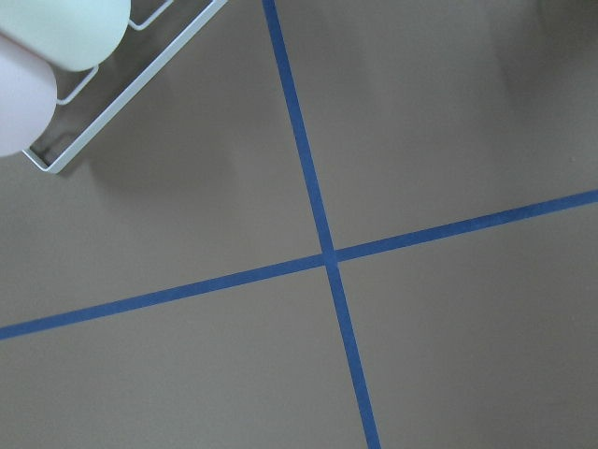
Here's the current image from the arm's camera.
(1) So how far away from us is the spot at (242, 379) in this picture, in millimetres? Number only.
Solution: 352
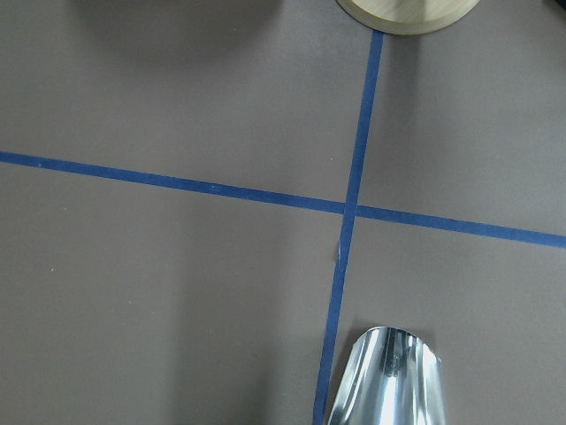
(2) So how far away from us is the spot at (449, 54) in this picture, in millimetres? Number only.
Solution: 354
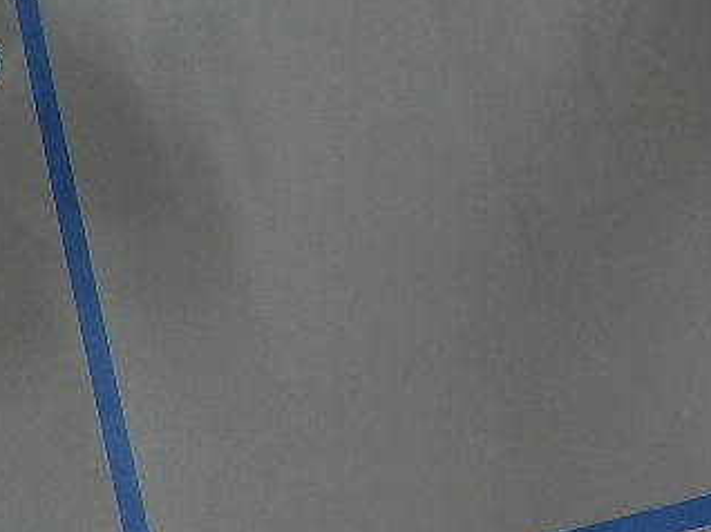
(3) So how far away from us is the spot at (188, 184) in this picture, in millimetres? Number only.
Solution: 412
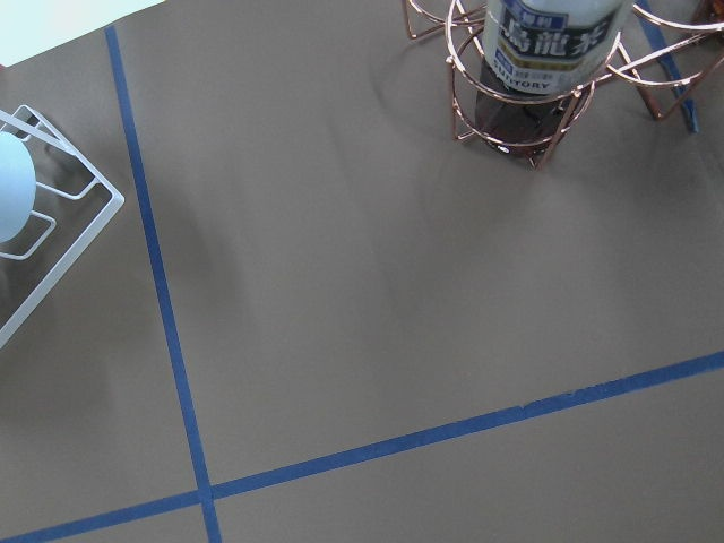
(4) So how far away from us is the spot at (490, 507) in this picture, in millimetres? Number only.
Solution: 346
